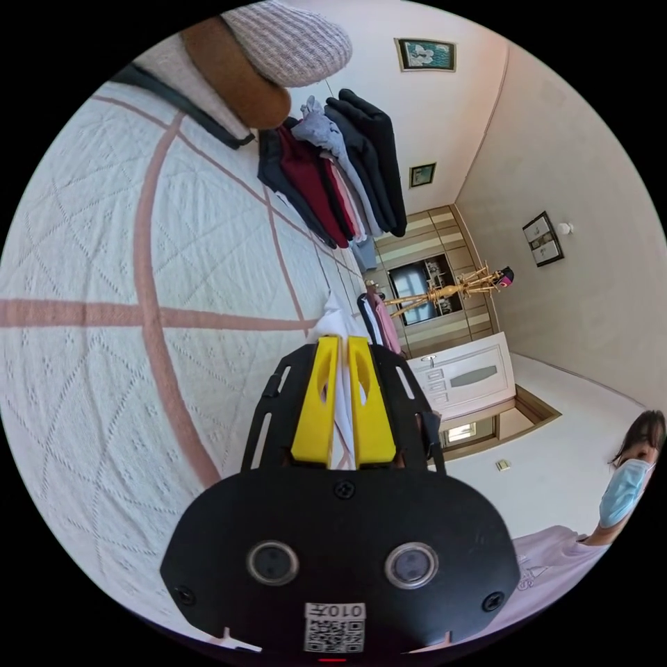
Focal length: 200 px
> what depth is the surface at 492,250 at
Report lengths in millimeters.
2453
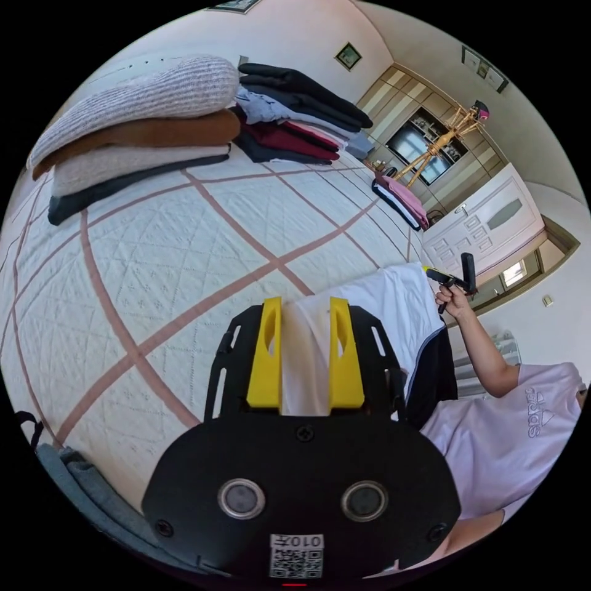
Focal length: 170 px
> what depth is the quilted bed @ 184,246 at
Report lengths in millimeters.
168
